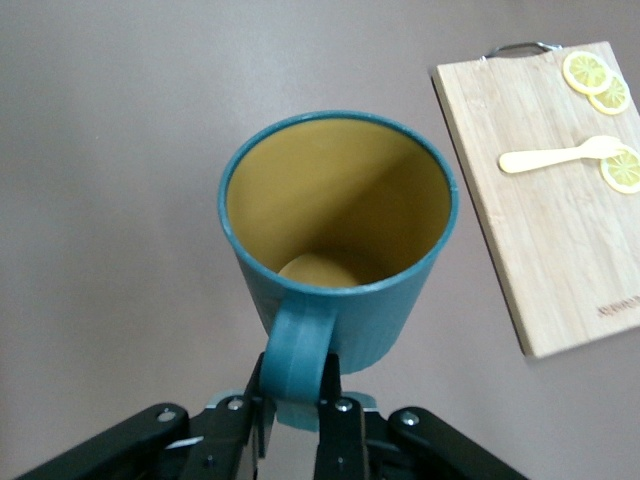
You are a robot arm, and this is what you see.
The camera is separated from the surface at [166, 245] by 36.1 cm.
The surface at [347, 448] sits 9.2 cm from the camera.
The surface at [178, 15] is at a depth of 41.4 cm.
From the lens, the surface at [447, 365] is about 37.7 cm away.
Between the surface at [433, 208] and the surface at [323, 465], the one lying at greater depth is the surface at [433, 208].
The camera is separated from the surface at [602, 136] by 43.2 cm.
